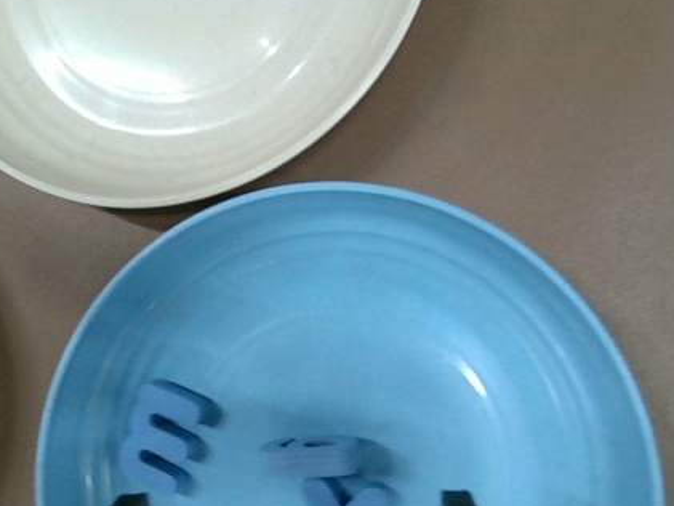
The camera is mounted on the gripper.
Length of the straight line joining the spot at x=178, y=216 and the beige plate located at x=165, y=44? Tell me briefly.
Best guess: 6.5 cm.
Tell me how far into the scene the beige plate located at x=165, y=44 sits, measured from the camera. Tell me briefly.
I'd estimate 23.5 cm.
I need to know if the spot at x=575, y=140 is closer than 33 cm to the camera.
Yes.
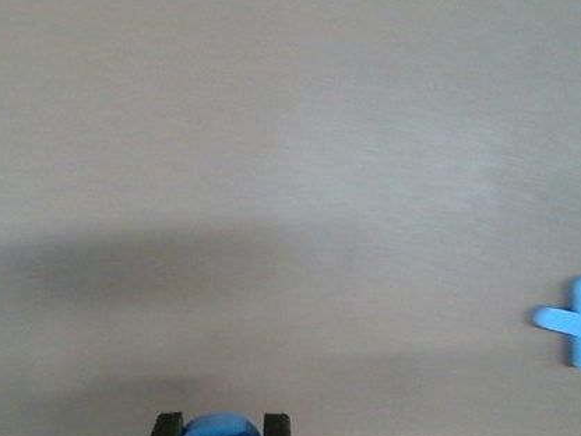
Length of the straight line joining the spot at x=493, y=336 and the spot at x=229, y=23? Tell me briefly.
Best guess: 16.9 cm.
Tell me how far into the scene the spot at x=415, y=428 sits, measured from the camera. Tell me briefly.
I'd estimate 22.5 cm.
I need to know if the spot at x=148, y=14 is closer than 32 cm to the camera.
Yes.
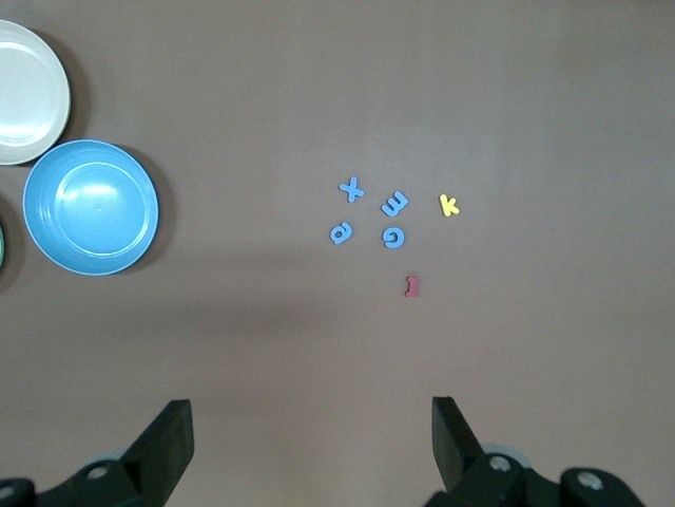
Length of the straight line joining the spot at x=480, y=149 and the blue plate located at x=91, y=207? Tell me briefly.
Best guess: 59.5 cm.
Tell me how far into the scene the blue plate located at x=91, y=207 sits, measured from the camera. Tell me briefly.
I'd estimate 61.4 cm.
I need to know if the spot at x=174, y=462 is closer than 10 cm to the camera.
No.
